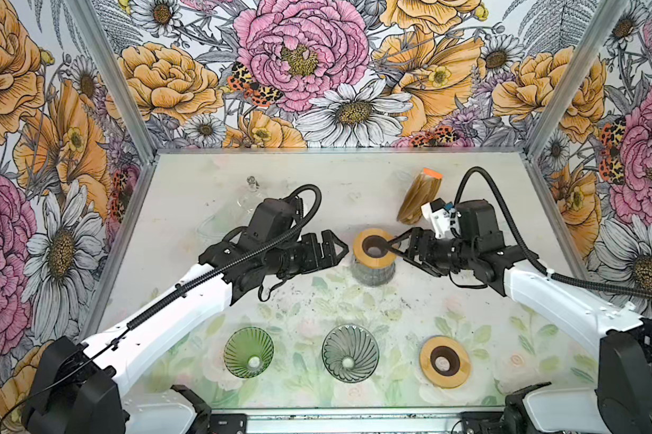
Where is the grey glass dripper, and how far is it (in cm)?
(350, 353), 83.0 cm
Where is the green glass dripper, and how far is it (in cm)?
(249, 351), 81.8 cm
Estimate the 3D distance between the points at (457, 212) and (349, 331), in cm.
31.9
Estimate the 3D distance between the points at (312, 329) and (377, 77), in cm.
66.9
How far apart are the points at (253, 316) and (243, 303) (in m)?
0.04
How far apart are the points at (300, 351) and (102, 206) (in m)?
0.62
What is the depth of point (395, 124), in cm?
122.3
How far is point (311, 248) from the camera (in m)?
0.71
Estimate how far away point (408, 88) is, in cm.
112.6
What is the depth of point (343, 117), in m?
1.20
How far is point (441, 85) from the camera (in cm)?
111.3
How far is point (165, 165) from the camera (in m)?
1.22
